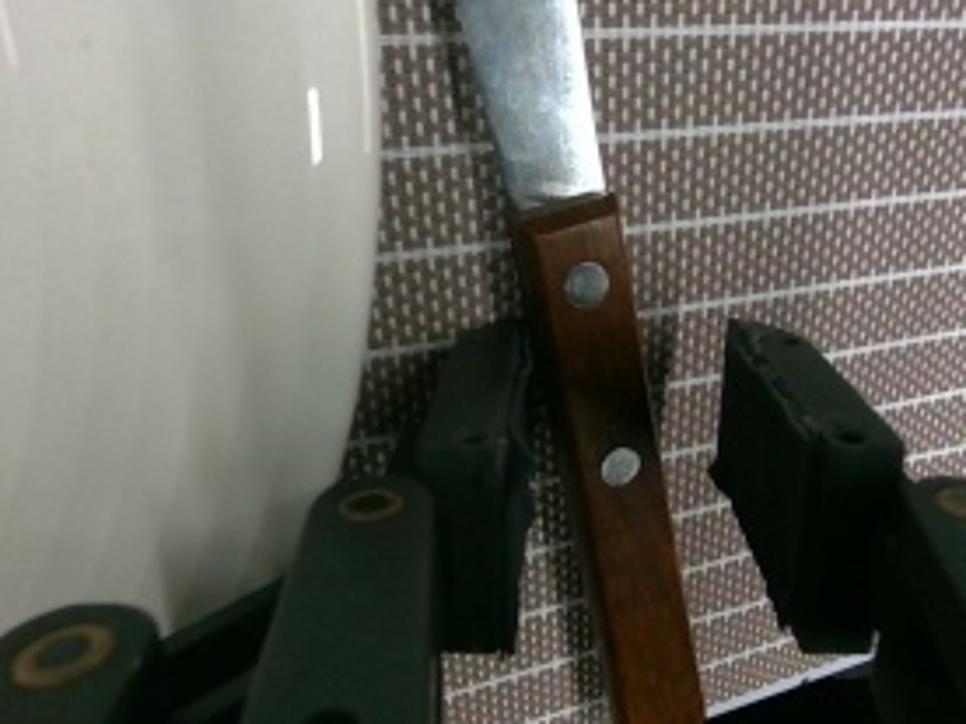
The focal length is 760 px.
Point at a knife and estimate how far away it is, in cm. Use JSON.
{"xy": [519, 82], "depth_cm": 7.8}
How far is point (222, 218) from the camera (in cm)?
8.1
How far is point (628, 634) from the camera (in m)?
0.098
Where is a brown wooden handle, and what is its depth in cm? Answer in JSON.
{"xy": [568, 236], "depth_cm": 7.8}
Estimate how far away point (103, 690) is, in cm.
5.1
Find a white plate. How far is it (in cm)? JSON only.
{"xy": [99, 124], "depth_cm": 7.8}
